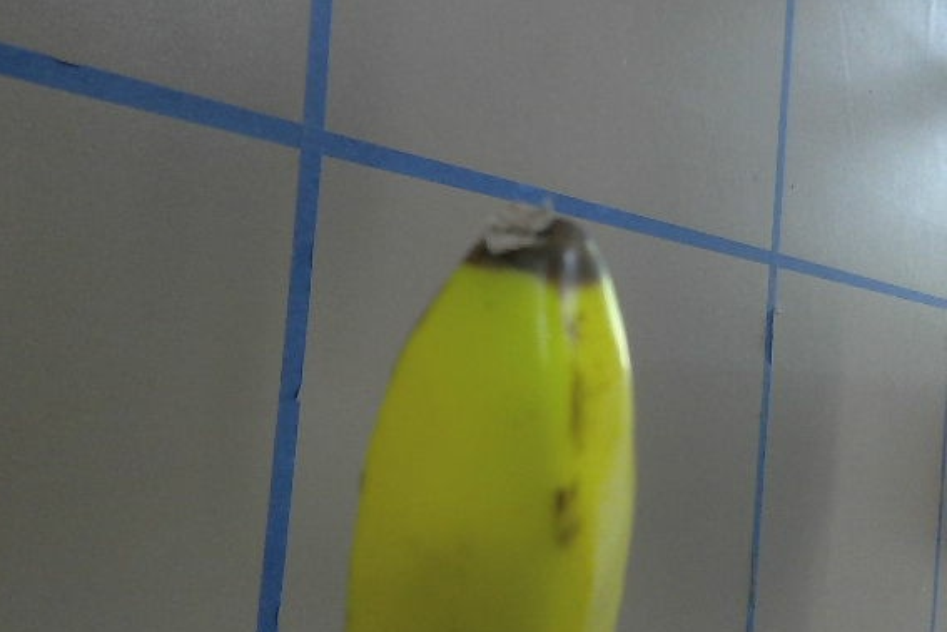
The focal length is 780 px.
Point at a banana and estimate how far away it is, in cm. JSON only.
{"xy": [488, 562], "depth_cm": 9.7}
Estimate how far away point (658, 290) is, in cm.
47.0
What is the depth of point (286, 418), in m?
0.31
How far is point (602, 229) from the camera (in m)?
0.43
